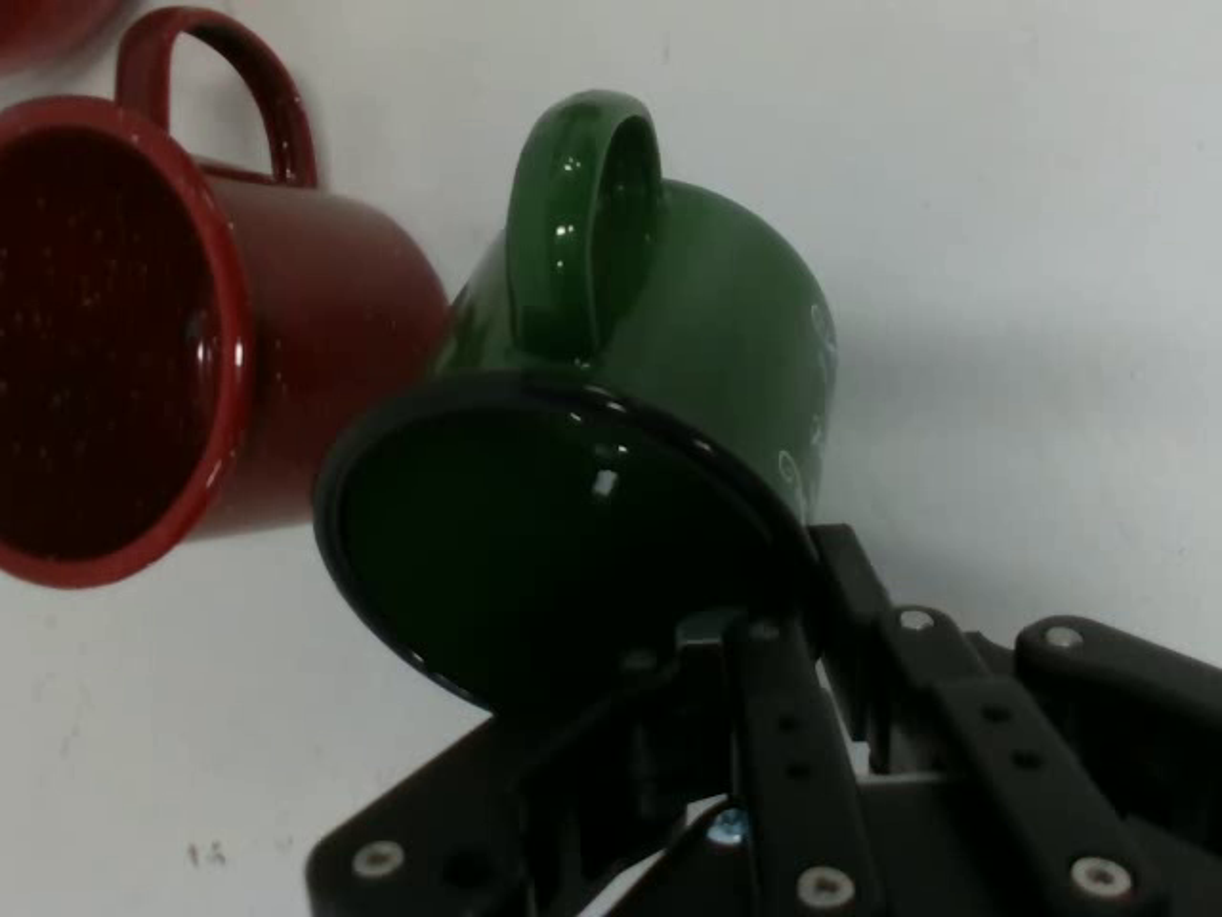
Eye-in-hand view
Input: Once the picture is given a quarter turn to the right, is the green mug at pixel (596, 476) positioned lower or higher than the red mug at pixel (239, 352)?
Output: lower
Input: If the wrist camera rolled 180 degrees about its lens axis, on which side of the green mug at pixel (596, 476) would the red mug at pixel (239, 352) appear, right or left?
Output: right
